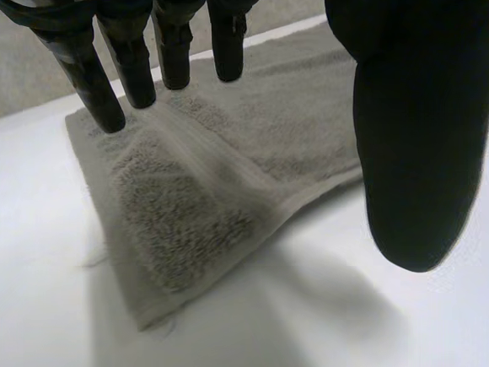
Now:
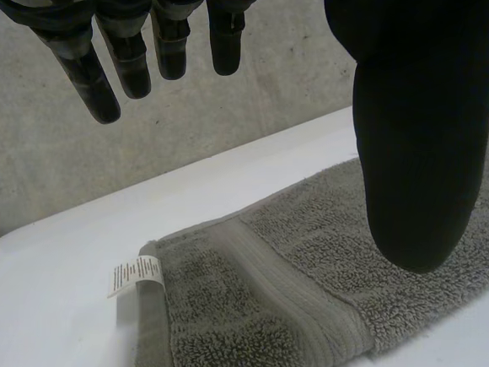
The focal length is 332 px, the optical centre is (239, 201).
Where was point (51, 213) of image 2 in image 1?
[7, 112]
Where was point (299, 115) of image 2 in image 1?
[263, 23]
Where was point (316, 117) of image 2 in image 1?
[280, 27]
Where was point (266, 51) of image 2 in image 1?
out of view
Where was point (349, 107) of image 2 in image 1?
[313, 18]
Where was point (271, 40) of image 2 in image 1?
out of view
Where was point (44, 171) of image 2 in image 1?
out of view
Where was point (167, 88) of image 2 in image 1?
out of view
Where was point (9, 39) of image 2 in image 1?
out of view
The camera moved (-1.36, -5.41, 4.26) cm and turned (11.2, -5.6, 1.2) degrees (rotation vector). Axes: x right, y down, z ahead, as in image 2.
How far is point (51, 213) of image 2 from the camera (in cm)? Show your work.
In image 1: (7, 112)
Lens distortion: small
With the camera's turn undone = (7, 112) rotated by (-11.2, 5.6, -1.2) degrees = (57, 186)
Parallax in y = 186 - 213 = -27 px
Pixels from centre = 186 - 201 = -15 px
Depth = (focal length × move down - pixels from centre × move ahead) / parallax = (332 × (-5.41) - (-15) × 4.26) / (-27) = (-1796.12 - (-63.9)) / (-27) = -1732.22 / (-27) = 64.2 cm
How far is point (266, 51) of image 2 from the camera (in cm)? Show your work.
In image 1: out of view, so can't triangulate
Depth by eye ≈ 67.1 cm
